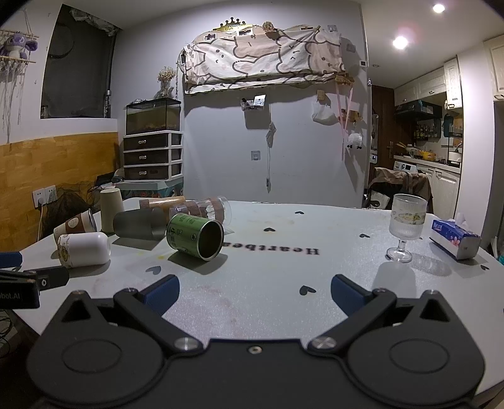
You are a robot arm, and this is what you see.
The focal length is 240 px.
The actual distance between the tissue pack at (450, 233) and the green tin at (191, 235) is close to 54.2 cm.
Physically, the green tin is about 10.7 cm in length.
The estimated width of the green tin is 6.6 cm.
